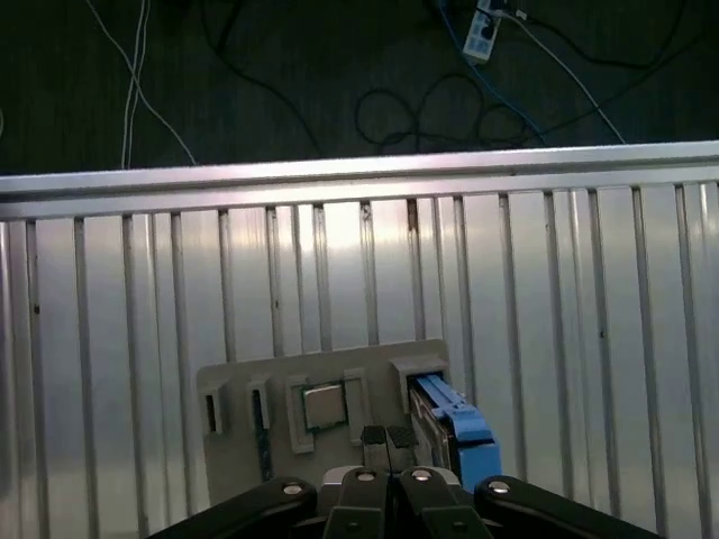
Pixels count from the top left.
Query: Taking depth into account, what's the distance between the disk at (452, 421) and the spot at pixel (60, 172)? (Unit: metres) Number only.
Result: 1.33
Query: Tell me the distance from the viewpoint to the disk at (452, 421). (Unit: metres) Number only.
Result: 0.22
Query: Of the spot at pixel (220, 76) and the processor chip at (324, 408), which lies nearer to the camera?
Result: processor chip at (324, 408)
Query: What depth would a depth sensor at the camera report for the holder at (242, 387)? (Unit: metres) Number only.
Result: 0.36
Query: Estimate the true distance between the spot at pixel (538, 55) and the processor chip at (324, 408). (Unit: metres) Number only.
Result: 1.28
